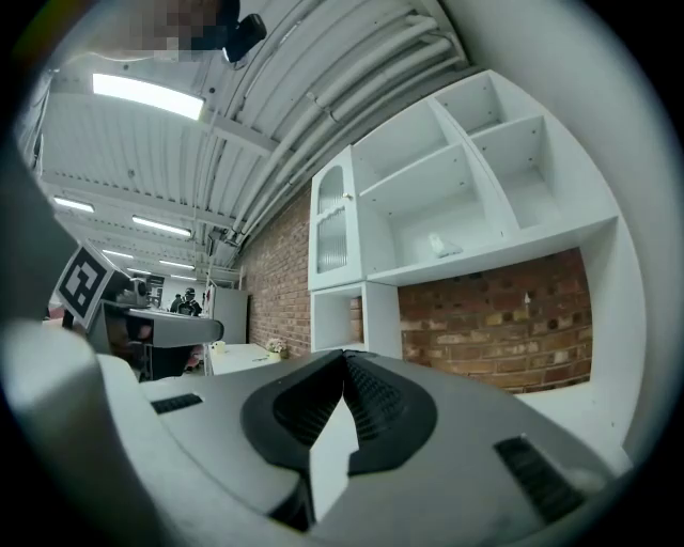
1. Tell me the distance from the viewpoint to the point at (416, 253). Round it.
~0.63 metres
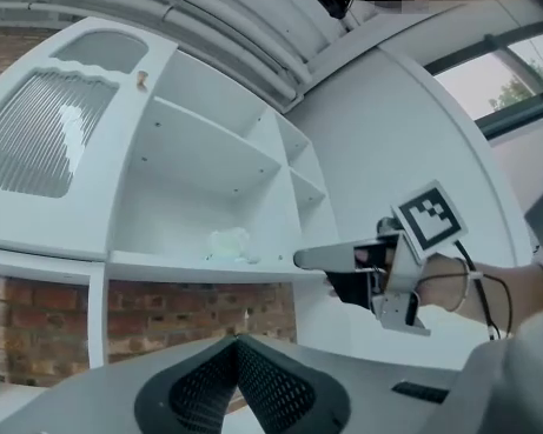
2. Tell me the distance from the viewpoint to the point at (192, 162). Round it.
~0.47 metres
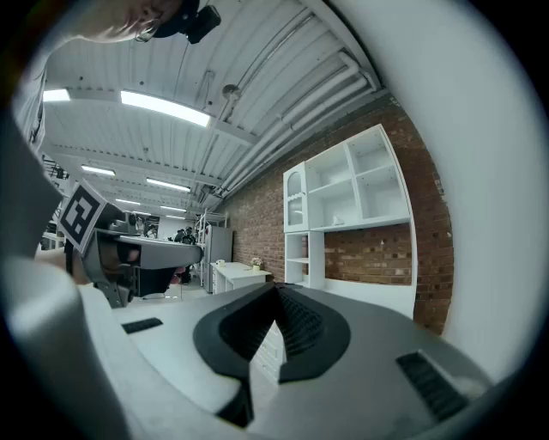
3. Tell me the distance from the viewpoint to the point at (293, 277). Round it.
~1.21 metres
